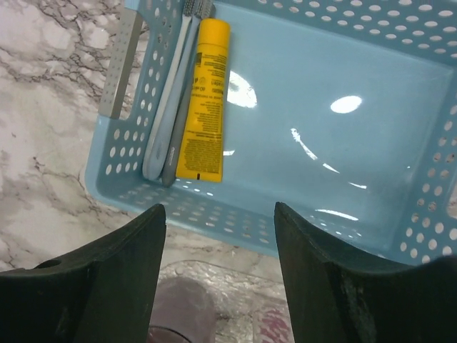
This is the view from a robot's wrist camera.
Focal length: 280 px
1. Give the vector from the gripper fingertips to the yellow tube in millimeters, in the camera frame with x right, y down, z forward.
(-23, -39, 127)
